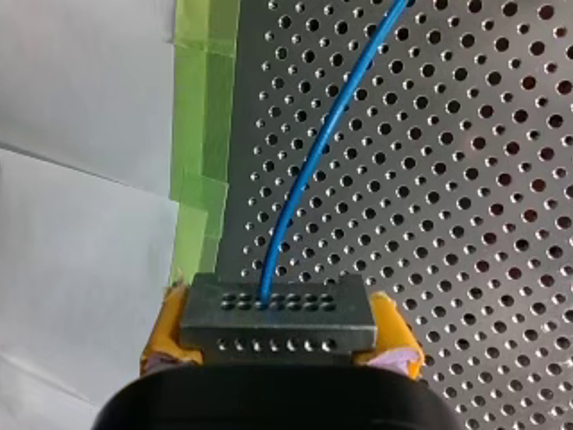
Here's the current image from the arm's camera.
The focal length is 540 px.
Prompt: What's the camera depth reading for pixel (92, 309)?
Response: 0.511 m, roughly.

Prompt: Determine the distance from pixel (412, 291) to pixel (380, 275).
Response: ~0.025 m

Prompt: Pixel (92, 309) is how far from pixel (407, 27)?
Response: I get 0.373 m.

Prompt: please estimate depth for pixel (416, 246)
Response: I'd say 0.382 m.

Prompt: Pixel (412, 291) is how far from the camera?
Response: The camera is 0.390 m from pixel (412, 291).

